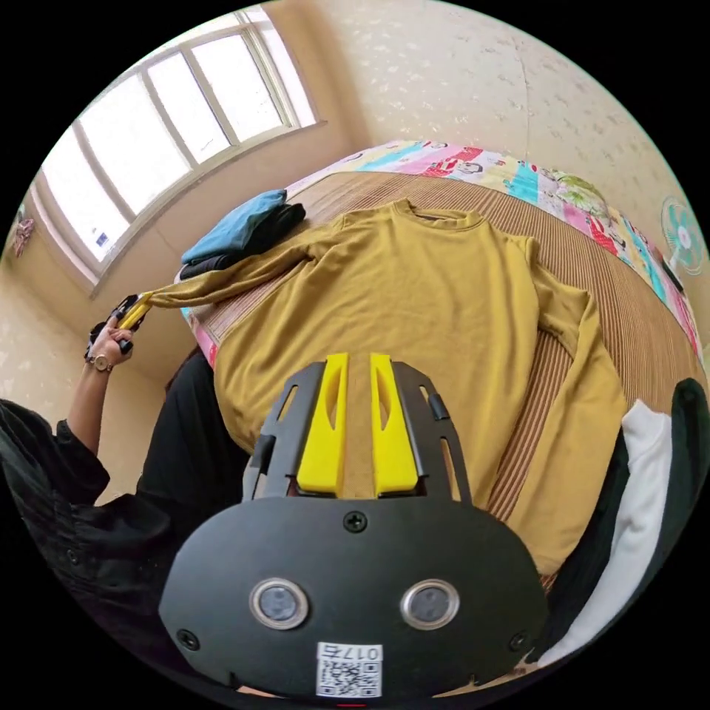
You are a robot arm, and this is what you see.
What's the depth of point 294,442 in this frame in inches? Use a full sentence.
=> The depth of point 294,442 is 2.8 inches.
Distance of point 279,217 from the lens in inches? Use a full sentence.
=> Point 279,217 lies at roughly 17.6 inches from the camera.
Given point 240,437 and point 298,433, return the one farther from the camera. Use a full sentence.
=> Comparing how far point 240,437 and point 298,433 are from the camera, the farther is point 240,437.
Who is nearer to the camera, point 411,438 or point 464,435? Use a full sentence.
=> Of point 411,438 and point 464,435, the lower depth value goes to point 411,438.
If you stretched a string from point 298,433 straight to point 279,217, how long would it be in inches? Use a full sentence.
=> Between point 298,433 and point 279,217, the distance is 22.3 inches.
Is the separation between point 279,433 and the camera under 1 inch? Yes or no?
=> No
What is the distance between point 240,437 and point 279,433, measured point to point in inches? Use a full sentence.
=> Going straight from point 240,437 to point 279,433 covers 8.9 inches.
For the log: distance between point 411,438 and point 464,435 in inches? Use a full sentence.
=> The 3D distance between point 411,438 and point 464,435 comes to 6.0 inches.
